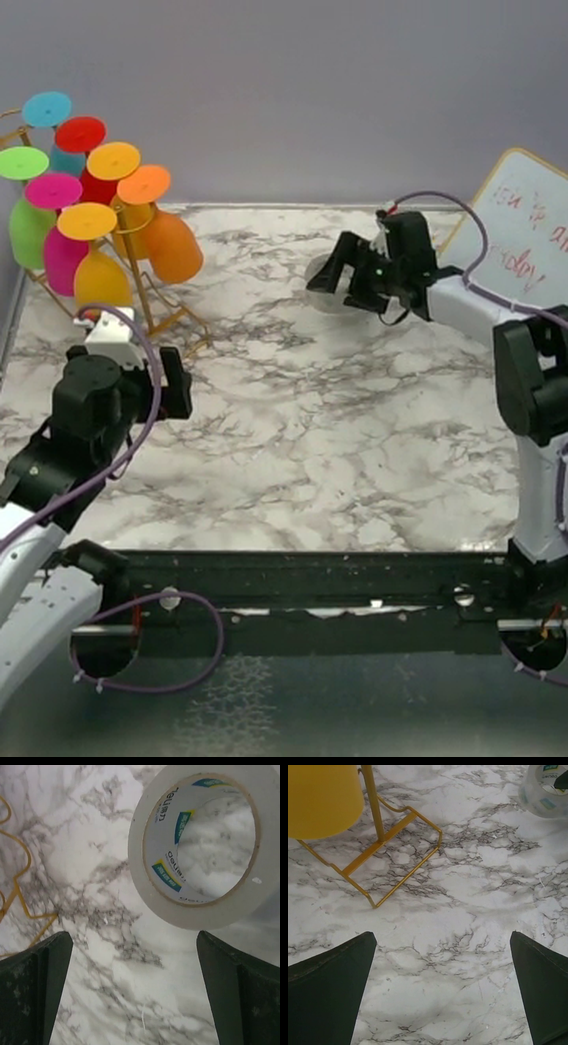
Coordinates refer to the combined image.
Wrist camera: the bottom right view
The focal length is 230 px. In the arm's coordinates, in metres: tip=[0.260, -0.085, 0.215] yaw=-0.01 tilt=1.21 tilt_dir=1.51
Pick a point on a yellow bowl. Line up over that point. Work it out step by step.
Yellow bowl: at (311, 797)
Where the gripper would land: (428, 965)
Offset right in the picture ~ -0.090 m
Offset up in the picture ~ 0.085 m
Picture right, in the arm's axes = (cos(yaw), sin(yaw)) = (cos(-0.01), sin(-0.01)) = (1.000, -0.010)
Picture up, in the arm's axes = (-sin(yaw), cos(yaw)) = (0.010, 1.000)
Move = offset right * picture right + offset up * picture up = -0.090 * (1.000, -0.010) + 0.085 * (0.010, 1.000) = (-0.089, 0.086) m
New position = tip + move = (0.260, -0.085) + (-0.089, 0.086) = (0.171, 0.001) m
Length of the move = sqrt((-0.089)**2 + 0.086**2) = 0.124 m
Lined up before moving (within 0.02 m)? 0.124 >= 0.02, so no
